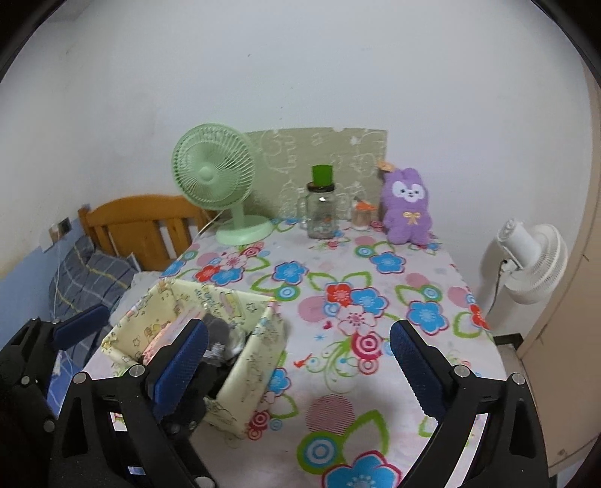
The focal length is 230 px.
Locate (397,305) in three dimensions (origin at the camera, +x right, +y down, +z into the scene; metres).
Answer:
(0.175, 0.086, 0.378)

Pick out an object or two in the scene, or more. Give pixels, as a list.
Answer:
- white floor fan (526, 259)

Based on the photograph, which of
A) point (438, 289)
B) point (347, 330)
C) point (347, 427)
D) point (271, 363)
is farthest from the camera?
point (438, 289)

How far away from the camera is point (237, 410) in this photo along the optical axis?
0.186 meters

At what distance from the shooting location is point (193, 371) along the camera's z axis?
0.286 ft

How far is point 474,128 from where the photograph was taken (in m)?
0.465

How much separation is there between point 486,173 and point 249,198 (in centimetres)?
80.0

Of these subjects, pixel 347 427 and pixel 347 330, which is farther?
pixel 347 330

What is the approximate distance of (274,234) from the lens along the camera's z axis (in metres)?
0.641

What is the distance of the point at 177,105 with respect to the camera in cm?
57.7

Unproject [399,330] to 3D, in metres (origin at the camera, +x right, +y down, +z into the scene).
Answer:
(0.049, 0.036, 0.101)

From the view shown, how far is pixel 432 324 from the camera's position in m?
0.330

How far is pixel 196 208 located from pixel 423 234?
0.706m

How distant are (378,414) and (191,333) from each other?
0.248 m

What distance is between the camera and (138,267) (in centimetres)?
89.5

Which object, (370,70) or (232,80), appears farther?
(232,80)

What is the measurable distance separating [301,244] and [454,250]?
0.557 metres

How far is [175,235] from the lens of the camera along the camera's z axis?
821mm
